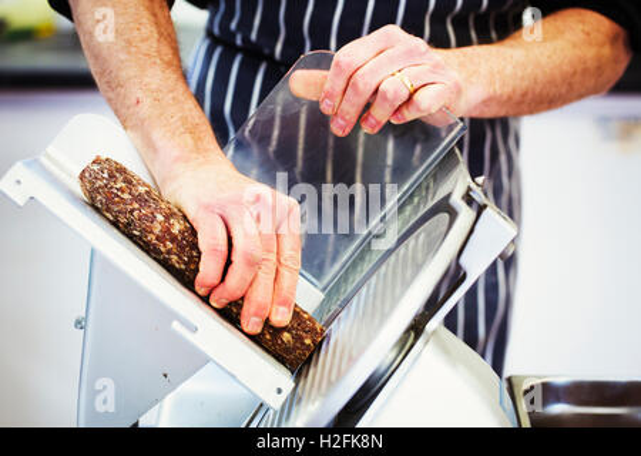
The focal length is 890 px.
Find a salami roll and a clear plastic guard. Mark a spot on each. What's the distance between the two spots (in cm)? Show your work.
Salami roll: at (183, 251), depth ≈ 76.3 cm
Clear plastic guard: at (336, 163), depth ≈ 93.0 cm
Gap across the image ≈ 16.1 cm
Depth gap = 93.0 − 76.3 = 16.7 cm
Distance = √(gap across the image² + depth gap²) = √(16.1² + 16.7²) = 23.2 cm
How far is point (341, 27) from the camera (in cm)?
101.7
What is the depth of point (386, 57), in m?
0.80
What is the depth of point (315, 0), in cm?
100.9
